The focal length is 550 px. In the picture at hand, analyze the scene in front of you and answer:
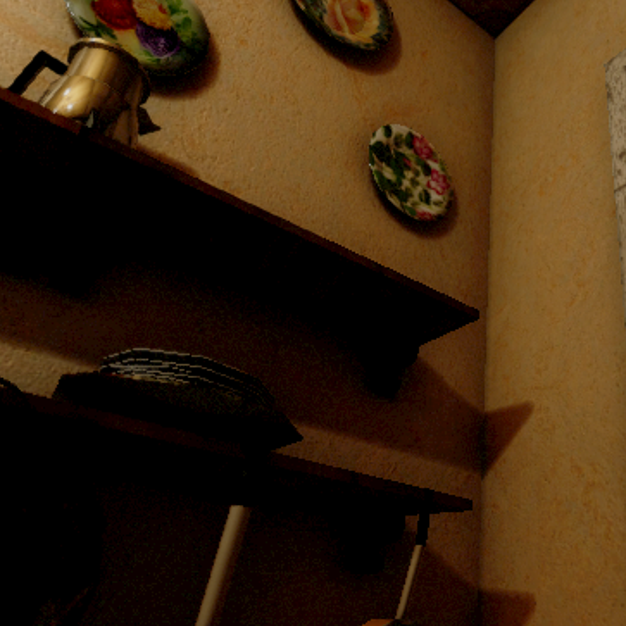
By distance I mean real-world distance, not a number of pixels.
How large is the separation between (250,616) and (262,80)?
1220 millimetres

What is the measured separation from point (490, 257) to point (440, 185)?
0.87 feet

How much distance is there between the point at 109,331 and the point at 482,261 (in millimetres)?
1070

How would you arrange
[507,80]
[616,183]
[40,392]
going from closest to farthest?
[40,392] < [616,183] < [507,80]

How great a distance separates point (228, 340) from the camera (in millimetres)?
1159

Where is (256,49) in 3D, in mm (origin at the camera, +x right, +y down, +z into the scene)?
(-131, -657, 1471)

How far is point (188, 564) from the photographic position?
0.97 m

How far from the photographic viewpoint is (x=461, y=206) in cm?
167

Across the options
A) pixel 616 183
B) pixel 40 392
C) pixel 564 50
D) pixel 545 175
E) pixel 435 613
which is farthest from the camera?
pixel 564 50

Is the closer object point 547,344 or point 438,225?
point 547,344

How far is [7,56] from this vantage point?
1152mm

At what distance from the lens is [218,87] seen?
1.37 m

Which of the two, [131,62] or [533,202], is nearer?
[131,62]

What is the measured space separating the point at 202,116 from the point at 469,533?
1.16 m

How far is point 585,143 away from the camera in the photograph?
1.45 meters

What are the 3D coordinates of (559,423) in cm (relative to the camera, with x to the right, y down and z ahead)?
(57, 25, 120)

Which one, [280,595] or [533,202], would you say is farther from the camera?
[533,202]

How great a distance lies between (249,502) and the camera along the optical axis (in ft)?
2.53

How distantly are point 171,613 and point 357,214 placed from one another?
3.24 ft

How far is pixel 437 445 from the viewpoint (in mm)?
1320

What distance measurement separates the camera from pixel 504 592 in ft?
3.82

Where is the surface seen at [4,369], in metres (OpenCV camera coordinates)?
(-0.49, 0.10, 0.96)

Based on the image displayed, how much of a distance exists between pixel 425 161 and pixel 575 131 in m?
0.42
